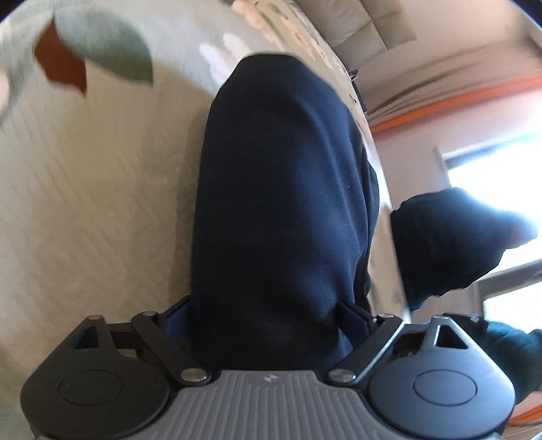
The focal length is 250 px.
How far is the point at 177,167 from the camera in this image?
0.161m

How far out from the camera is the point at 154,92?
150 mm

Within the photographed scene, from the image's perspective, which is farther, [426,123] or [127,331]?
[426,123]

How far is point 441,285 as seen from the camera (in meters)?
0.842

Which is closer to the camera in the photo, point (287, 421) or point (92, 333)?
point (287, 421)

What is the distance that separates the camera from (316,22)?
1.023 metres

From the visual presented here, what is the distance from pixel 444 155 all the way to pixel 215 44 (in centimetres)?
189.3

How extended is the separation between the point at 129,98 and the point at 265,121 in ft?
0.320

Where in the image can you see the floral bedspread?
[95, 202]

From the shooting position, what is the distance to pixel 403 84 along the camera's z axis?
159.4 centimetres

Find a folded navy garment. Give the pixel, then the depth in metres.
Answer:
[284, 189], 0.149 metres

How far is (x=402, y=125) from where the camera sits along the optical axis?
1.692m

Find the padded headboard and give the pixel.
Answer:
(372, 26)

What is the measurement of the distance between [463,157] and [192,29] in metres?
1.990

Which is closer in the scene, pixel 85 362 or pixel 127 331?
pixel 85 362

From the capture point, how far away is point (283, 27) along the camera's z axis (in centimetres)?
47.4

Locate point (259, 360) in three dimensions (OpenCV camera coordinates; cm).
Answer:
(-0.8, 6.2, 11.6)

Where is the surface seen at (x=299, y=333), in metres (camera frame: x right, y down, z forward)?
(0.013, 0.050, 0.124)

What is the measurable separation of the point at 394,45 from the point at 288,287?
1931mm

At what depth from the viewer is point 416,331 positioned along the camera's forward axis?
8.2 centimetres
